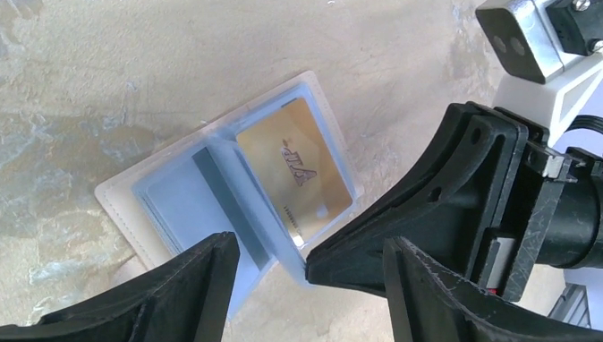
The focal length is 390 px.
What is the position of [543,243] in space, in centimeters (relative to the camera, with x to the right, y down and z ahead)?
(11.8, 3.5, 17.7)

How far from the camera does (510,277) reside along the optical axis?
6.78 inches

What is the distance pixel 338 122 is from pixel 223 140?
0.330ft

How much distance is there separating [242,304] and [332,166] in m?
0.110

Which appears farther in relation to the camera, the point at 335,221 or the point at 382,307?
the point at 382,307

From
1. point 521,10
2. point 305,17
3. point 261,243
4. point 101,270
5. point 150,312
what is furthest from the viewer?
point 305,17

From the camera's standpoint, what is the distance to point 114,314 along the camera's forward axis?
7.4 cm

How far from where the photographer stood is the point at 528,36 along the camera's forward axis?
0.157m

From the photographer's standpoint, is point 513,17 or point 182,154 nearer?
point 513,17

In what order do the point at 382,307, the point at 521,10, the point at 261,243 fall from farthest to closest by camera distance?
1. the point at 382,307
2. the point at 261,243
3. the point at 521,10

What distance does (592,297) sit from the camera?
0.608m

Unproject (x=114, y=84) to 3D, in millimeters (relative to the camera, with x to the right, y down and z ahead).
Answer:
(-98, -45, 210)

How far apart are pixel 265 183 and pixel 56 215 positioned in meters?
0.110

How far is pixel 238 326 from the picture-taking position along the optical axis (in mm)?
251

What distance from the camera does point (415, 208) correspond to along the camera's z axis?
0.182 m

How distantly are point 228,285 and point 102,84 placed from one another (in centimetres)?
13.4

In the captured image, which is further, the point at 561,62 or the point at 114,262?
the point at 114,262

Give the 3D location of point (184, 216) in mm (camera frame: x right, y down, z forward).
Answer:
(-67, 26, 227)

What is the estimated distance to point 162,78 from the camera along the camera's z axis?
0.224 m

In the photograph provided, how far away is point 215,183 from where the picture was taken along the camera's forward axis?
0.775 ft

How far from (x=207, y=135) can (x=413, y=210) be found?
0.131 metres

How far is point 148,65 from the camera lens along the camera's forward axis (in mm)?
219

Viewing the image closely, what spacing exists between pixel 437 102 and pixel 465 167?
0.224 m
